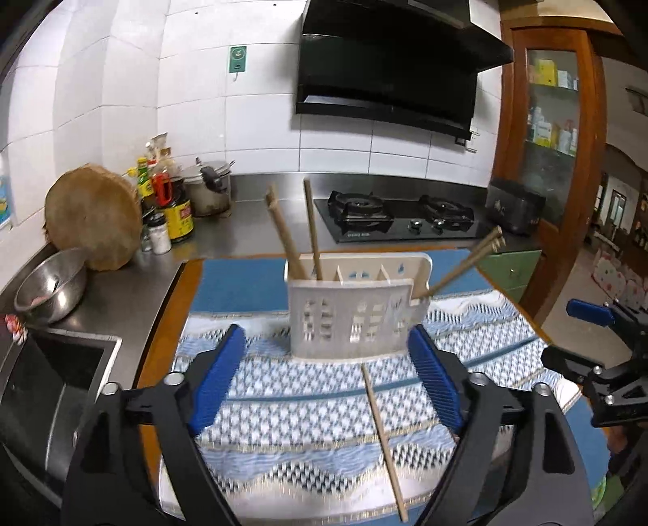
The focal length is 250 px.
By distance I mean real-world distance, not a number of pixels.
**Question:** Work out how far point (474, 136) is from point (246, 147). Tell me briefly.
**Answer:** That's roughly 47.5 inches.

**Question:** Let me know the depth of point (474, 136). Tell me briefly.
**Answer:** Maybe 43.6 inches.

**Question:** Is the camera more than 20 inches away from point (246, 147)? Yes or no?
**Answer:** yes

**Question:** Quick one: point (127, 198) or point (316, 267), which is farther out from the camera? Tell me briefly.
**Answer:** Farther: point (127, 198)

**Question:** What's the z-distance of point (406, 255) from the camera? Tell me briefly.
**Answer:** Approximately 13.3 inches.

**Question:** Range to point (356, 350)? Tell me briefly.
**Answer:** Point (356, 350) sits about 13.2 inches away.

